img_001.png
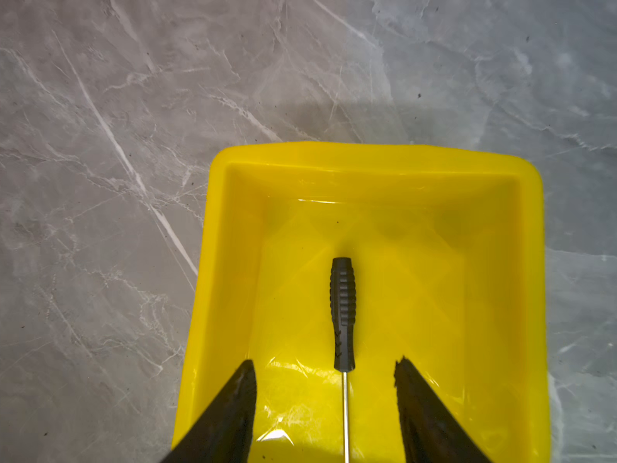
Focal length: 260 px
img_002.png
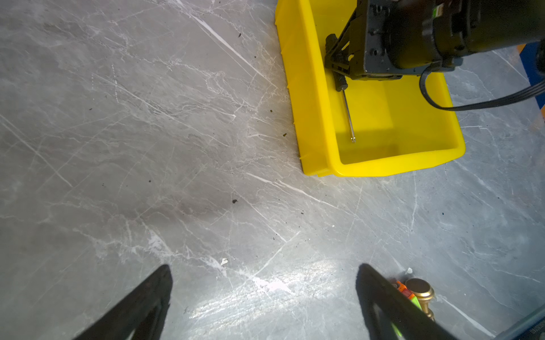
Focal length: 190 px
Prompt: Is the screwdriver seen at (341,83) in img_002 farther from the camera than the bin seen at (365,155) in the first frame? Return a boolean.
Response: true

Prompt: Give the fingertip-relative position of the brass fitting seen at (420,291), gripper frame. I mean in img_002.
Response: right 18.3 cm, down 14.0 cm, forward 7.9 cm

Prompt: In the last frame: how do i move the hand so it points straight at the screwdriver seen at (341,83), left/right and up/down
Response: right 9.9 cm, up 6.6 cm

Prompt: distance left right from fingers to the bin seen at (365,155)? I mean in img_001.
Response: right 1.9 cm

